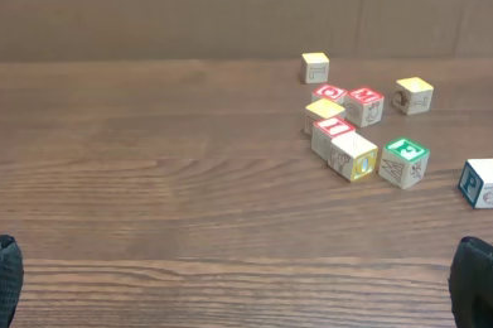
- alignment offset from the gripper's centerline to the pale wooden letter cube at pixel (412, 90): 202 mm to the right, 103 mm down.
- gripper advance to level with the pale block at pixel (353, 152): 236 mm.
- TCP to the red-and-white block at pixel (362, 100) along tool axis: 327 mm.
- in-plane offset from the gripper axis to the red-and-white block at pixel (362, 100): 140 mm to the right, 106 mm down.
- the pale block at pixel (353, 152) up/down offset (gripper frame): 115 mm down.
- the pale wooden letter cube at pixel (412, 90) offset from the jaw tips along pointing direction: 349 mm.
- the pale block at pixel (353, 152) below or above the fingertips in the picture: Above.
